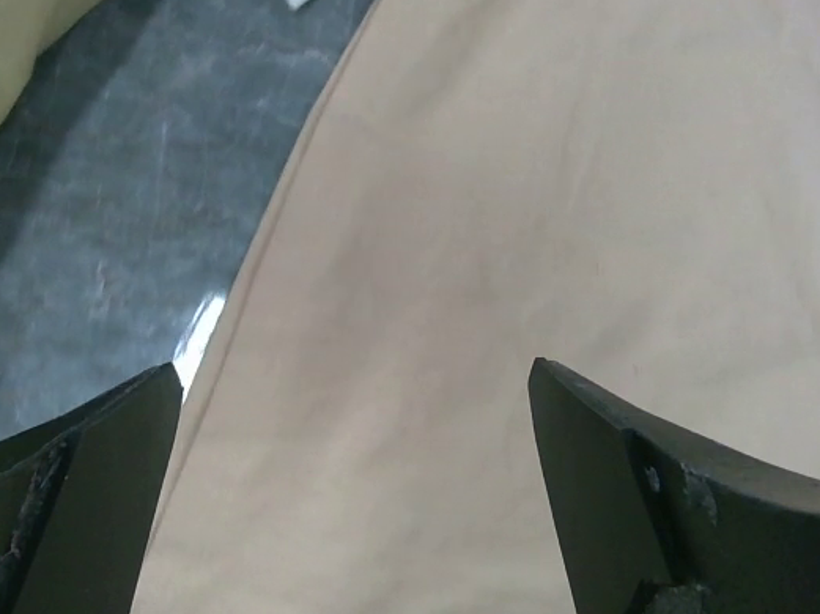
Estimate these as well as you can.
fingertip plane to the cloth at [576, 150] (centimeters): 14
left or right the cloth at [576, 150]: right
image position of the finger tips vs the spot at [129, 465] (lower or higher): higher
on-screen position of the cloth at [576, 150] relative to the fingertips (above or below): above
